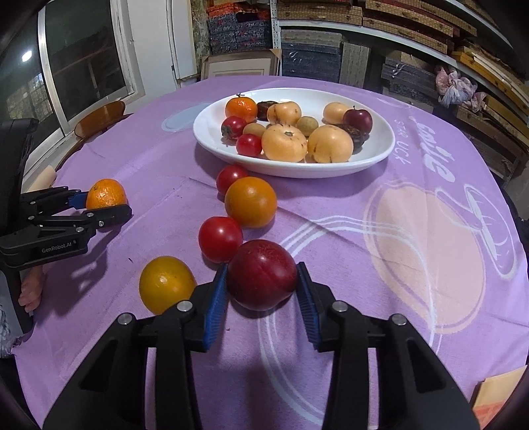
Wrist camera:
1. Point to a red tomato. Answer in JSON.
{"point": [221, 239]}
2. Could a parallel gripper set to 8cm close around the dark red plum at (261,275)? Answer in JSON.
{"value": true}
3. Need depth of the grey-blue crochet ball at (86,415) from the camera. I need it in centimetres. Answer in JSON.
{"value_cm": null}
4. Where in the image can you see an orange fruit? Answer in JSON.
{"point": [250, 202]}
